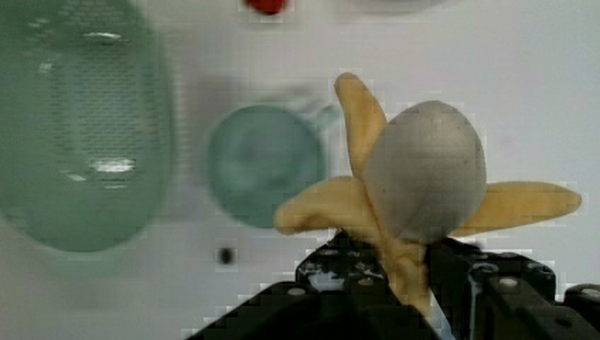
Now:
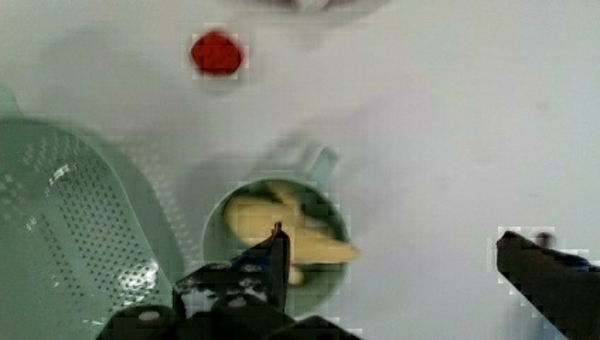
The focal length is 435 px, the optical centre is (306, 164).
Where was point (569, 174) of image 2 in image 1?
hidden
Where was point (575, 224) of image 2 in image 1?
hidden
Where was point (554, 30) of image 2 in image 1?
[554, 154]
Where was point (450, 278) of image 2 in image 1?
hidden
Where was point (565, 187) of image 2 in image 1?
hidden
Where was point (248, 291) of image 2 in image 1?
on the gripper
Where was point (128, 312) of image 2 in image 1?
on the gripper
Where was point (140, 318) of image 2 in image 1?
on the gripper
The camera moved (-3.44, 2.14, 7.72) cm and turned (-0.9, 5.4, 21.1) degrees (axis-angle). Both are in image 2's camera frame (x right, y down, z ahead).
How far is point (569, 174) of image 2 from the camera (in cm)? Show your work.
Match in image 1: hidden, so can't triangulate
Depth by eye: about 39.7 cm
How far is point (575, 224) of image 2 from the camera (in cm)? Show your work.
Match in image 1: hidden, so can't triangulate
Depth by eye: about 39.2 cm
